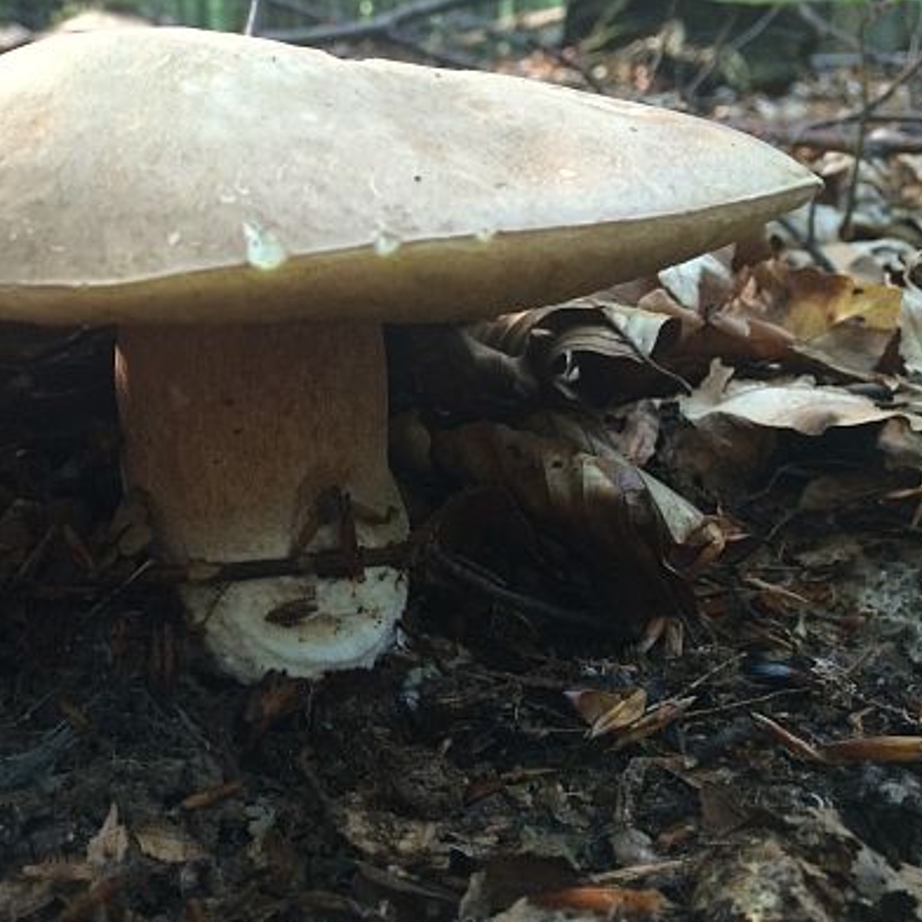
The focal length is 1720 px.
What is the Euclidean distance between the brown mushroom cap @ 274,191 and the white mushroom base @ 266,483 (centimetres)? 6.9
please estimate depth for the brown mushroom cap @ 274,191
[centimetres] 22.0
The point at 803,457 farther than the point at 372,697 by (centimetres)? 5.8
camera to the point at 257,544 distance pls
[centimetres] 27.6
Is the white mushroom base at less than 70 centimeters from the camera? Yes.
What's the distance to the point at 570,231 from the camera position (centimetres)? 22.4
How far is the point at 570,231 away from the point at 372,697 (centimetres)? 8.6
